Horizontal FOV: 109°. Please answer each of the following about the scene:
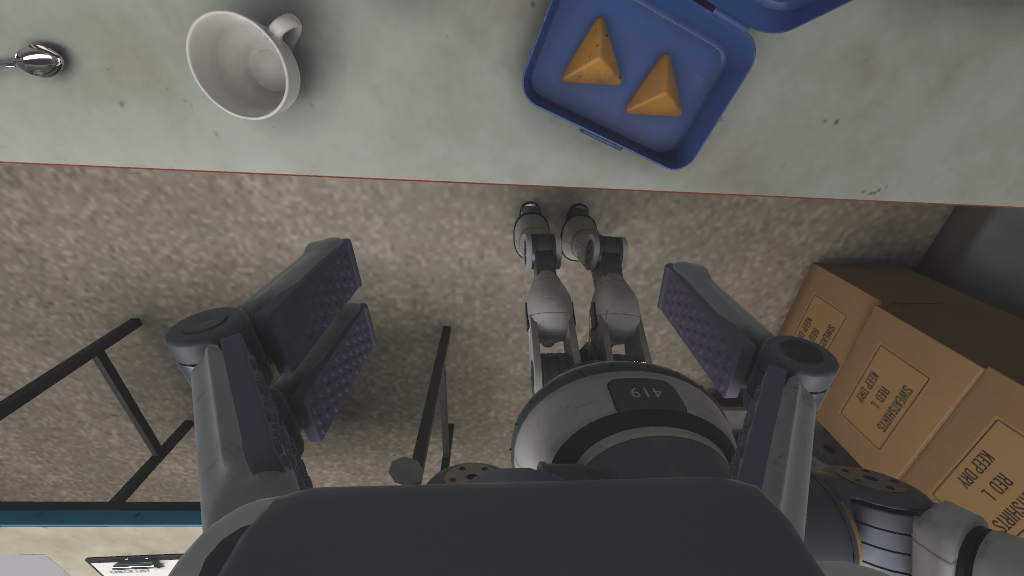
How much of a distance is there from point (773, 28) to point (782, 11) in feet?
0.049

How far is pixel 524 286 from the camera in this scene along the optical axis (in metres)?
1.445

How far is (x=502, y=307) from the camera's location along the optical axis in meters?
1.488

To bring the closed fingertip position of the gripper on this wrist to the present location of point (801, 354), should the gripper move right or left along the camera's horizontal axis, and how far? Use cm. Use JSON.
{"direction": "right", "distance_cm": 6.7}

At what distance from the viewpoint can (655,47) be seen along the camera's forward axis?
0.394m

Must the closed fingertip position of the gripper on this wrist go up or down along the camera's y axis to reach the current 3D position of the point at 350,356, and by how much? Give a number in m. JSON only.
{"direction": "down", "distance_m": 0.020}

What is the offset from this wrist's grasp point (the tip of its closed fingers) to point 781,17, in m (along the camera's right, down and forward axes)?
(0.249, -0.253, 0.210)

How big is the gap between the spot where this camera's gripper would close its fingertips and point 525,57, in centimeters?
36.5

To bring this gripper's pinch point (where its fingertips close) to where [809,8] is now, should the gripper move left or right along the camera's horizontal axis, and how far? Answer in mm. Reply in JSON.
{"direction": "right", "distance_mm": 257}

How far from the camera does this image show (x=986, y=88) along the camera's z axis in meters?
0.426

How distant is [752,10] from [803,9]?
40mm

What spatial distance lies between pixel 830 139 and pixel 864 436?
1271 millimetres

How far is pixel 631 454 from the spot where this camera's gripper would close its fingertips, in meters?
0.362

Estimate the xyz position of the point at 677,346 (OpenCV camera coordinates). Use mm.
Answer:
(718, 254, 1610)

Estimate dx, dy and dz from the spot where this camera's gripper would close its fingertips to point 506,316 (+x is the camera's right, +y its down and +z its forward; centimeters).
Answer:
(-2.3, 11.3, 137.7)

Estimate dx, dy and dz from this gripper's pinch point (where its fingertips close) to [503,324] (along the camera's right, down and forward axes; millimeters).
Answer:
(-35, 147, 1395)

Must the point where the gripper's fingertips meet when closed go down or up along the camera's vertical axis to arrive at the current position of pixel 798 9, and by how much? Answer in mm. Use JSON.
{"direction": "up", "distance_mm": 253}

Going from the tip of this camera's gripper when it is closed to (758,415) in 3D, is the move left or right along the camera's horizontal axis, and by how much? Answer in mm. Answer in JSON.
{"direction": "right", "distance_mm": 48}

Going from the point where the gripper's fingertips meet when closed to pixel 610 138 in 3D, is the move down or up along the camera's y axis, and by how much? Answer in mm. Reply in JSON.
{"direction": "up", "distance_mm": 167}

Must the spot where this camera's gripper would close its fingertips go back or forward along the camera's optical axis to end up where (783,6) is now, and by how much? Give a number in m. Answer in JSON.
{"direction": "forward", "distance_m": 0.209}
